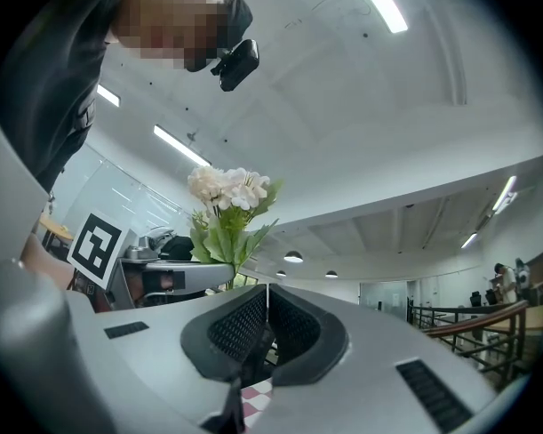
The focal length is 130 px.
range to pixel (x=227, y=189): 0.6 ft
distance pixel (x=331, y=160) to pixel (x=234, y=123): 6.6 ft
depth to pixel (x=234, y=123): 7.6 ft
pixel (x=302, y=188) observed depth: 7.0 ft
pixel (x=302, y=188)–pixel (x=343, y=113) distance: 5.1 ft
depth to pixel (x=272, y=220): 7.4 ft
